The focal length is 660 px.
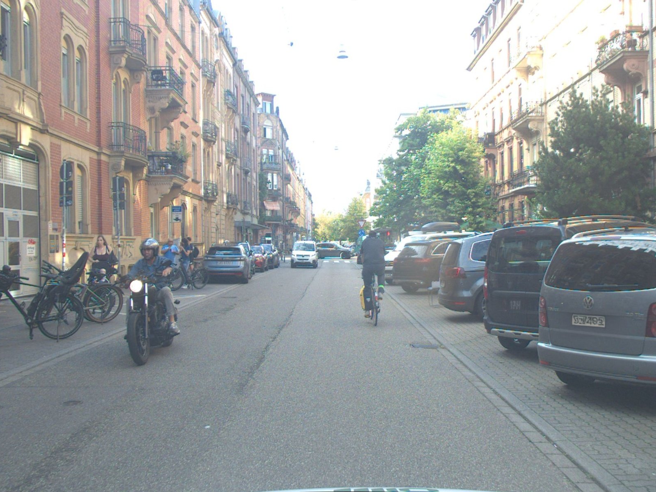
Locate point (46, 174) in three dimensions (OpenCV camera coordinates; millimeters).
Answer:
(-7835, -1906, 18712)

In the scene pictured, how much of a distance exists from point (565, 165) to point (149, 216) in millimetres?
16796

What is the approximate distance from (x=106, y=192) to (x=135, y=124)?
4446 mm

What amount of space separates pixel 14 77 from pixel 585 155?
57.7 feet

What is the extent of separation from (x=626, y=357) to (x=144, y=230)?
78.5ft

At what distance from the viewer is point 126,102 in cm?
2583

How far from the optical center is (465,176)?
4299 cm

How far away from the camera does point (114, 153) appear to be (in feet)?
76.6

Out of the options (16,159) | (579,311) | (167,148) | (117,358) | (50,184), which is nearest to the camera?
(579,311)

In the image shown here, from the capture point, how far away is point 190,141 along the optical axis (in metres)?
37.0

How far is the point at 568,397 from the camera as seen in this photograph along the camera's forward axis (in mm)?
6654

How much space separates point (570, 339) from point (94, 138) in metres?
19.4

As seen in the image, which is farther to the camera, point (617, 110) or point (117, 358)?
point (617, 110)

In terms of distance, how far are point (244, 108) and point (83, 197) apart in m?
39.5

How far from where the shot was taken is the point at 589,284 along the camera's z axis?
632 cm

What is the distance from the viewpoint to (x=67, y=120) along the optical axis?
2000 cm

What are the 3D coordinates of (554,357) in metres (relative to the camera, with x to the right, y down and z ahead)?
(2.29, 1.07, 6.60)

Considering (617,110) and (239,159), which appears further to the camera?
(239,159)

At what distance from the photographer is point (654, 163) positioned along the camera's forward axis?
24447 mm

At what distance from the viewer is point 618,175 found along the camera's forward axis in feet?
73.3

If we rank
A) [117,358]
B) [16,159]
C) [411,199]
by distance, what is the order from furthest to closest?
1. [411,199]
2. [16,159]
3. [117,358]

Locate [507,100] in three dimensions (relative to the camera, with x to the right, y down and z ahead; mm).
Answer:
(12381, -9557, 45132)

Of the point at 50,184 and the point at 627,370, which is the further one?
the point at 50,184
